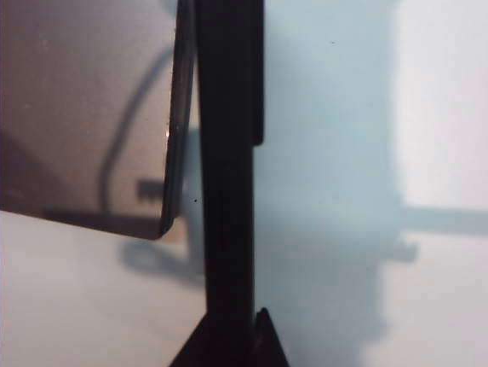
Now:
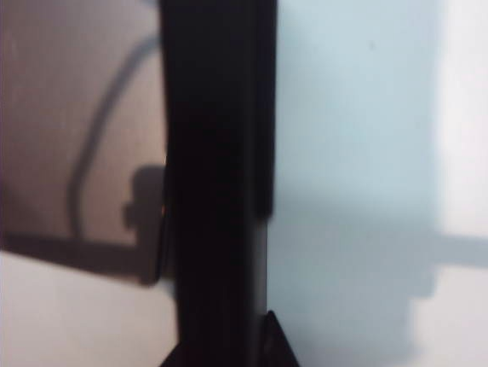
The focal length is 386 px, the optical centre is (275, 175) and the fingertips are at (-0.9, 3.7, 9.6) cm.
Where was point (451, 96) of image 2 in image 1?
[405, 86]
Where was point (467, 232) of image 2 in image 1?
[426, 205]
